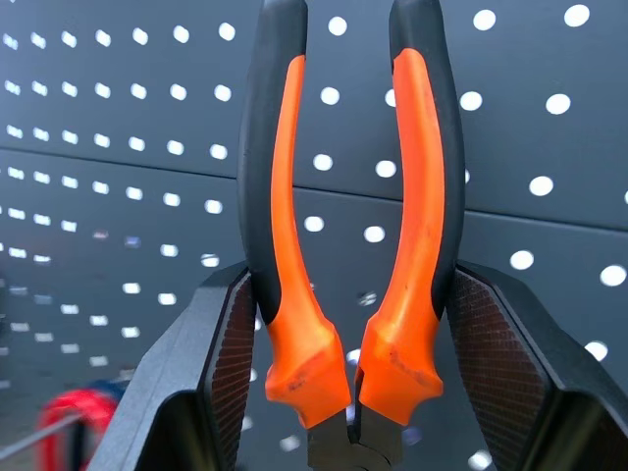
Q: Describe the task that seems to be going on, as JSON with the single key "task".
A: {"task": "gripping a pair of pliers by the handles in front of a pegboard"}
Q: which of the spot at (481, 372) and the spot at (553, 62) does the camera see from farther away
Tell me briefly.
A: Looks like the spot at (553, 62).
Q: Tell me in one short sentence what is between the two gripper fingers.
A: A hand tool with orange and black handles is between the gripper fingers.
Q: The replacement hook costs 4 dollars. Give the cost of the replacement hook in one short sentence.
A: The replacement hook costs 4 dollars.
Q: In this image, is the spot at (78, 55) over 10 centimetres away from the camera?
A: yes
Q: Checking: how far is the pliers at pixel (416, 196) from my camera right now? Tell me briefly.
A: About 8 centimetres from the camera.
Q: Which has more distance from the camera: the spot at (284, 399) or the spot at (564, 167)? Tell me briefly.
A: It would be the spot at (564, 167).
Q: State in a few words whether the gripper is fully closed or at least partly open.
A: Partly open, around an object.
